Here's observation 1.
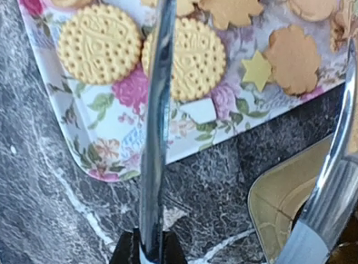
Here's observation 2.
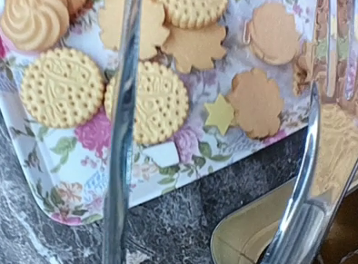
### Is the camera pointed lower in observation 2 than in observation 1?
No.

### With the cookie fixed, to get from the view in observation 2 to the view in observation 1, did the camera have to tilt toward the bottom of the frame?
Yes.

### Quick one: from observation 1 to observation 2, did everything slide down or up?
Down.

